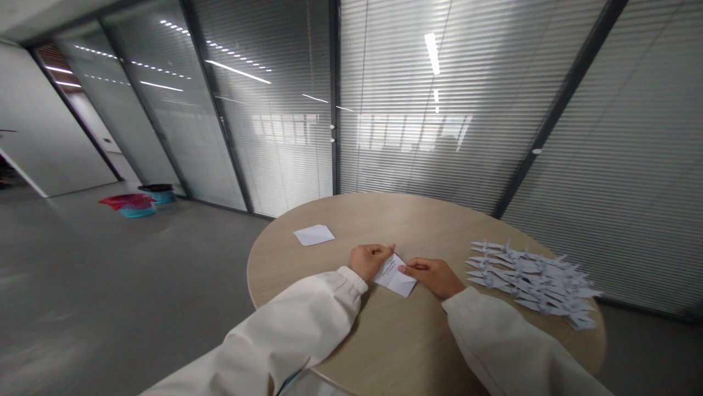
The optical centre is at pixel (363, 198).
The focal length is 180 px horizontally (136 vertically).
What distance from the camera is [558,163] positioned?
0.87 meters

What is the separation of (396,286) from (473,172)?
3.464 ft

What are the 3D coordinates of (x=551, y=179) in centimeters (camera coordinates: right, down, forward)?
(96.5, -13.2, 90.1)

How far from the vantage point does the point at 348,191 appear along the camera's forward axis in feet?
4.52

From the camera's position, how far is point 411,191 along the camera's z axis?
1.20m

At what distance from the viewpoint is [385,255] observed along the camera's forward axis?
0.34 metres

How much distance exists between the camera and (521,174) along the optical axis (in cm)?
93.0

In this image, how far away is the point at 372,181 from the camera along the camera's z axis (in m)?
1.28

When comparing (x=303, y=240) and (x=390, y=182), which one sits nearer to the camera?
(x=303, y=240)

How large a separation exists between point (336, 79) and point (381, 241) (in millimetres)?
1241

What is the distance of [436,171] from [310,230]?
3.094 feet

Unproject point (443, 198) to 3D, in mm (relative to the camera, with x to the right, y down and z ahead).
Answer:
(519, -5, 1140)

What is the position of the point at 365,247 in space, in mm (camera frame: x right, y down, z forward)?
(3, 124, 336)

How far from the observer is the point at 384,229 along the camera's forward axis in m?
0.58

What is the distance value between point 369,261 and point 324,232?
251mm

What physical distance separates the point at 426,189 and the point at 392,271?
94.2cm

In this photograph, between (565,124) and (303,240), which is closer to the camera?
(303,240)

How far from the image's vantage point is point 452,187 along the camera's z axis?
111.7 cm

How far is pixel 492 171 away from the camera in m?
1.05

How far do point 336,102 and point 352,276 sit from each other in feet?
4.10
